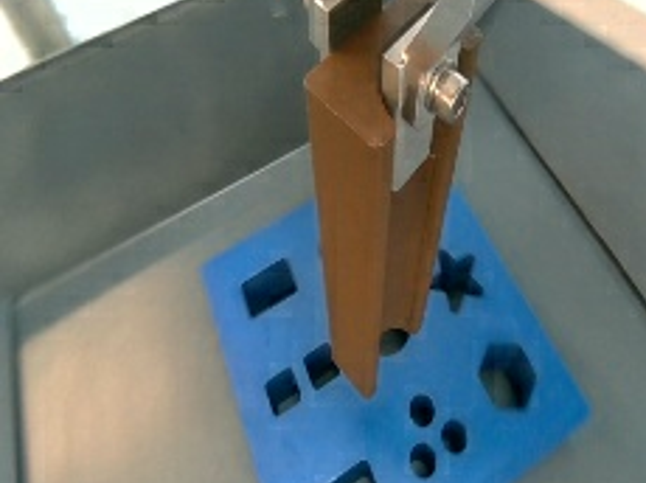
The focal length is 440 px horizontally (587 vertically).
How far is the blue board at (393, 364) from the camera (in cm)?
32.0
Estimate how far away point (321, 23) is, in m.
0.12
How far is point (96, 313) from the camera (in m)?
0.42
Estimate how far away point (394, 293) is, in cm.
20.5
